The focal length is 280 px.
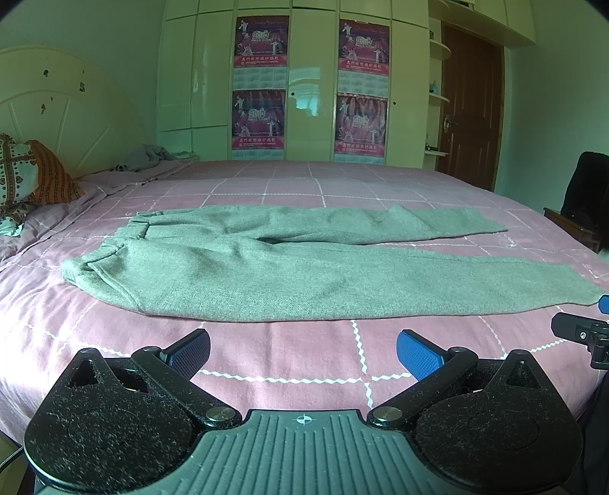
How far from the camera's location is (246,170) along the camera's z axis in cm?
110.9

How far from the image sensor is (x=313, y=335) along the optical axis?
0.257 metres

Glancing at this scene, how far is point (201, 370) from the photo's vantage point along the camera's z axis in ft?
0.696

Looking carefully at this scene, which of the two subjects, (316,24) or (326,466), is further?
(316,24)

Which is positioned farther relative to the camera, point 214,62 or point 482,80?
point 482,80

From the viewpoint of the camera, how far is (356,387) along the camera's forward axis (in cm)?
20.6

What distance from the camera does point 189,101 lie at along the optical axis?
1.727 meters

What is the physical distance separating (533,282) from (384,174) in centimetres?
85.6

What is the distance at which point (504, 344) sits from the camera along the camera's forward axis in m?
0.232

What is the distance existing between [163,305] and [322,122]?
6.477ft

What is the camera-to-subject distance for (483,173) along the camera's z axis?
2.569 meters

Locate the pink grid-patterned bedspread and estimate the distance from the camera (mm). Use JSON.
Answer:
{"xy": [289, 366], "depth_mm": 224}

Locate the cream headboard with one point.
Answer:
(57, 114)

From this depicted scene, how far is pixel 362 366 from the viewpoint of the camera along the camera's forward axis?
0.224m

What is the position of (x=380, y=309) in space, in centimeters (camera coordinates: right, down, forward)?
(7.8, 4.8, 28.5)

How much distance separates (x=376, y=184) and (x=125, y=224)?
2.457 ft

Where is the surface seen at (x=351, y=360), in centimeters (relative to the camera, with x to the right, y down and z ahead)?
(4.0, 8.2, 23.0)

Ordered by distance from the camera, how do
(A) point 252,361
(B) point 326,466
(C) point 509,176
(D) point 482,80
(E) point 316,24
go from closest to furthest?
(B) point 326,466
(A) point 252,361
(E) point 316,24
(D) point 482,80
(C) point 509,176
